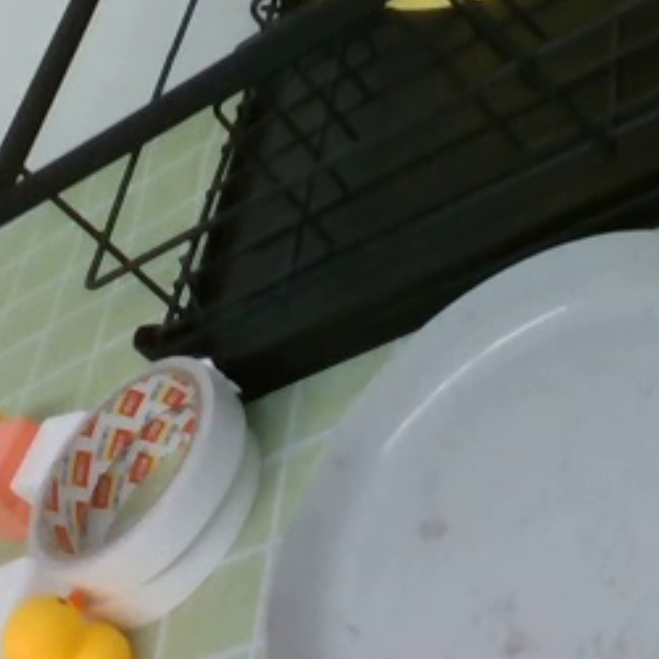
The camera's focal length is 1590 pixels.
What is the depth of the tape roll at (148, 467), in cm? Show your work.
Real size ≈ 9.4 cm
Opposite edges: (49, 571), (233, 387)
Size in the image = sqrt((233 - 49)^2 + (571 - 387)^2) = 260 px
Distance from the camera = focal length * real size / size in the image = 1590 * 9.4 / 260 = 57.5 cm
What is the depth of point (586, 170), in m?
0.546
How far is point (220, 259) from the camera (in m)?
0.675
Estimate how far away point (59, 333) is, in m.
0.795
